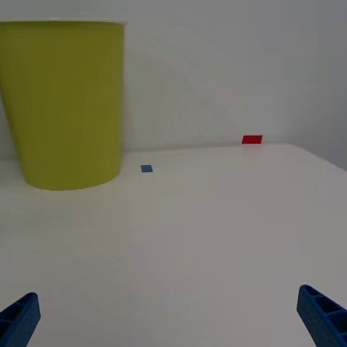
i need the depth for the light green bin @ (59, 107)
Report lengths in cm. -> 46.4 centimeters
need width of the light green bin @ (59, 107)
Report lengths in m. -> 0.168 meters
